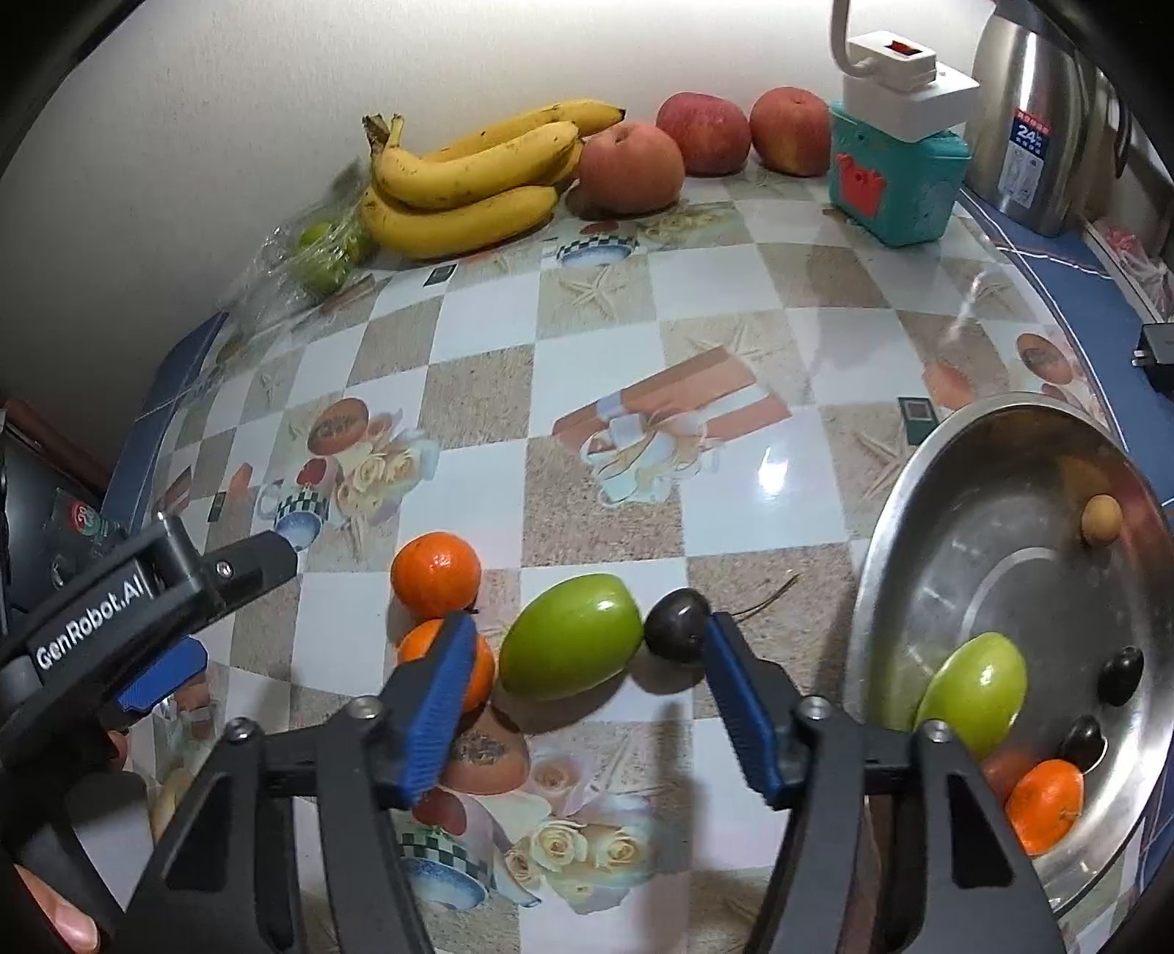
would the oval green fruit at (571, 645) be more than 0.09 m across No
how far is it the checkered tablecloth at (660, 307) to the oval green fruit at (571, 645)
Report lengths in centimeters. Around 17.7 cm, point to point.
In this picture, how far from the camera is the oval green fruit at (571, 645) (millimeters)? Close to 136 mm.
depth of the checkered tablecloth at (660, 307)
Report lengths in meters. It's roughly 0.221 m from the lens.
